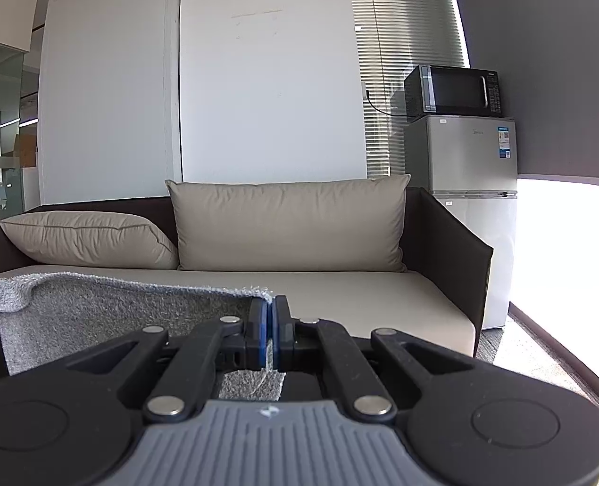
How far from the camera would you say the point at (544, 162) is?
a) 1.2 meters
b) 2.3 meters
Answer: a)
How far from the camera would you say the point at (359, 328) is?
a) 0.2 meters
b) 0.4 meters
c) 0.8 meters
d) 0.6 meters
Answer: c)
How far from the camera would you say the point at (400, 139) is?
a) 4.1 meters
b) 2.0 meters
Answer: b)
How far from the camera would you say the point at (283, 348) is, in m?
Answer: 0.1 meters
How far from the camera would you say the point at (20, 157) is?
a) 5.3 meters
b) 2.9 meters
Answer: b)
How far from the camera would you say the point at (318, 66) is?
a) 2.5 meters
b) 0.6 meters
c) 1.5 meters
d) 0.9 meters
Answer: c)
